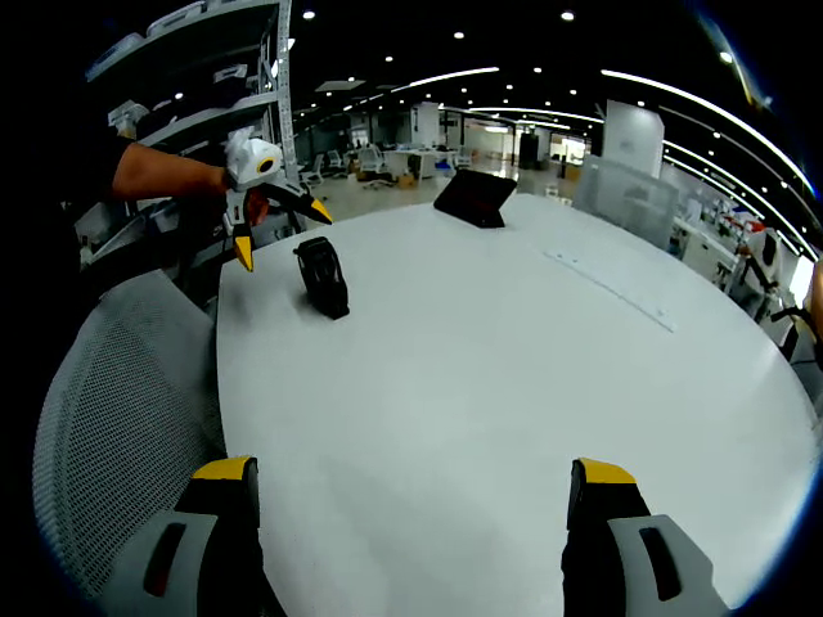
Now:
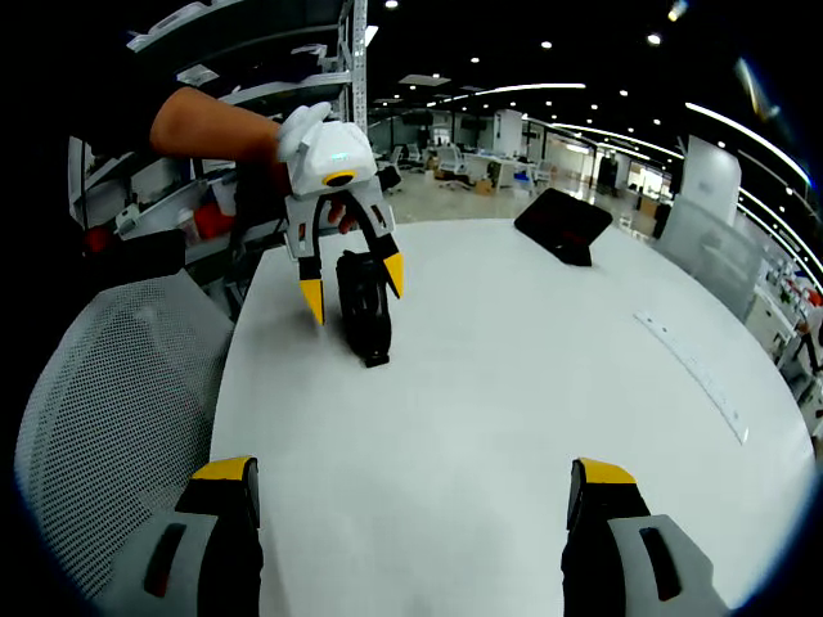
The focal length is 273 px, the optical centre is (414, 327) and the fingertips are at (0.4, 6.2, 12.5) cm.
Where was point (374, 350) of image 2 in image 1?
[336, 305]
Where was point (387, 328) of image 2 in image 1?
[344, 289]
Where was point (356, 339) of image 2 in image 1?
[321, 303]
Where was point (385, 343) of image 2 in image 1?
[343, 300]
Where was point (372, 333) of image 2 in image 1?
[332, 294]
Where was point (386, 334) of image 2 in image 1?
[344, 293]
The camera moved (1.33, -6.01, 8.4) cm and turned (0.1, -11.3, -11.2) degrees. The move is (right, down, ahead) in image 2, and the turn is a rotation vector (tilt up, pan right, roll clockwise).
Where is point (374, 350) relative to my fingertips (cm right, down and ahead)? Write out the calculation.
Same point in image 1: (336, 305)
Lens distortion: small
Without the rotation = (336, 305) rotated by (-0.1, 11.3, 11.2) degrees = (397, 297)
Parallax in y = 297 - 350 = -53 px
Pixels from centre = 297 - 327 = -30 px
Depth = (focal length × move down - pixels from centre × move ahead) / parallax = (273 × (-6.01) - (-30) × 8.4) / (-53) = (-1640.73 - (-252)) / (-53) = -1388.73 / (-53) = 26.2 cm
Right of the camera = (x - centre x) × depth / focal length = (374 - 414) × 26.2 / 273 = -3.8 cm
Down from the camera = (y - centre y) × depth / focal length = (350 - 327) × 26.2 / 273 = 2.2 cm
Offset = (right, down, depth) - fingertips = (-3.8, 2.2, 26.2) - (0.4, 6.2, 12.5) = (-4.2, -4.0, 13.7) cm
Between the fingers? no
